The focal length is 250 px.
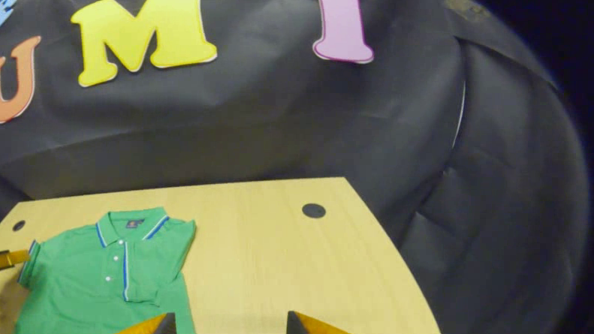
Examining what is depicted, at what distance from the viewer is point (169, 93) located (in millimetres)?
477

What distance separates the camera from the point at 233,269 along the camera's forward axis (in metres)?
0.358

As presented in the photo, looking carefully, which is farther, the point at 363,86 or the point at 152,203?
the point at 363,86

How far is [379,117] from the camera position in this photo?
0.627 meters

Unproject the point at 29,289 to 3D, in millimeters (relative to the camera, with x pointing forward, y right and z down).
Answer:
(181, -488, 237)

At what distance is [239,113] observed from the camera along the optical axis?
541 millimetres

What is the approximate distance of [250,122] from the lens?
1.833 feet

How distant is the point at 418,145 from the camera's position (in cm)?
68.8

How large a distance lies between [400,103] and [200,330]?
0.723m

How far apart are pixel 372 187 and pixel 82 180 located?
2.827ft

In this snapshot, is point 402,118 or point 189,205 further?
point 402,118

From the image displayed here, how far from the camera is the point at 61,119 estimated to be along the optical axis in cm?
40.1

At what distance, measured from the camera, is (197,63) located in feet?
1.528

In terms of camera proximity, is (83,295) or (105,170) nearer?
(83,295)

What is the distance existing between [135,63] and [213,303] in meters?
0.582

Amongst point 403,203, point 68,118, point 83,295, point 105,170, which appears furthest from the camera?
point 403,203

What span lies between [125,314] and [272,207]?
392 mm

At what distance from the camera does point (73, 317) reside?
0.181m

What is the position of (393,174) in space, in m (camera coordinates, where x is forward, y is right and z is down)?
(0.723, 0.305, 0.013)

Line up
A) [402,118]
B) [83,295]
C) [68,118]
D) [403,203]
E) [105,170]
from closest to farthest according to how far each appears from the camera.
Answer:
[83,295], [68,118], [105,170], [402,118], [403,203]

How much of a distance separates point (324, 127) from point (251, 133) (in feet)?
0.598

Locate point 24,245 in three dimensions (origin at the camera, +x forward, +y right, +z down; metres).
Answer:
(0.276, -0.653, 0.178)

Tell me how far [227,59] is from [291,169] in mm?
354
